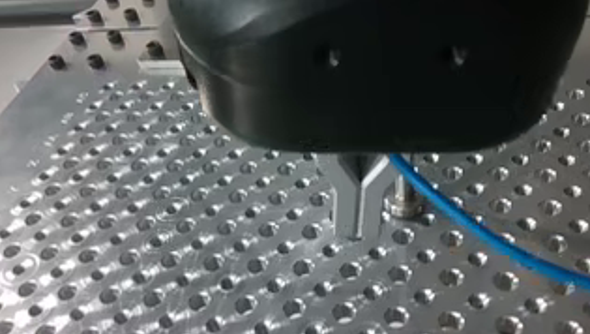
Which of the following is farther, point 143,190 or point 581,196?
point 143,190

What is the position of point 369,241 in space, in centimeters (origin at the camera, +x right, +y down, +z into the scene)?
(3.2, 3.2, 24.1)

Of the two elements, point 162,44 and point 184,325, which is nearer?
point 184,325

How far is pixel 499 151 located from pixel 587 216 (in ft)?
0.169

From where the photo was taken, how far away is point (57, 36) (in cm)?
196.5

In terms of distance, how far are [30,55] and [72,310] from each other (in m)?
1.870

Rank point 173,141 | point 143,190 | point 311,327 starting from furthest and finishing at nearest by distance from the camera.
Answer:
1. point 173,141
2. point 143,190
3. point 311,327

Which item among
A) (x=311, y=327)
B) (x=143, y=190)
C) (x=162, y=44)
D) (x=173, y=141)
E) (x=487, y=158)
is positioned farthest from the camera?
(x=162, y=44)

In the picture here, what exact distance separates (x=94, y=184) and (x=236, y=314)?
11.8 cm

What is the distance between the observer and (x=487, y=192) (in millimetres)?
250

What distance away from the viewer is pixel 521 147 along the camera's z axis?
267mm

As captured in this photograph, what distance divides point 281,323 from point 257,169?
0.091 metres

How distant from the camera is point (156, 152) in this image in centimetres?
30.9

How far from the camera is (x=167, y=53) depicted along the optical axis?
0.373 metres

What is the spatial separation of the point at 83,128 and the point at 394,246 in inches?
7.93

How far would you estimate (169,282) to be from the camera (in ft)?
0.796

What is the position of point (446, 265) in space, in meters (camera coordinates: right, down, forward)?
(0.061, 0.040, 0.226)

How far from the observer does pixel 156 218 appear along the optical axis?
272 millimetres

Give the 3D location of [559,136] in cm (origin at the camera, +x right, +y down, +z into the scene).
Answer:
(12.6, -1.5, 27.0)

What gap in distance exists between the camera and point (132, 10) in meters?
0.426

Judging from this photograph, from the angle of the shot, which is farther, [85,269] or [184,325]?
[85,269]

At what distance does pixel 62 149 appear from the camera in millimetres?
325

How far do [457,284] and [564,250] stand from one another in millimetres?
45
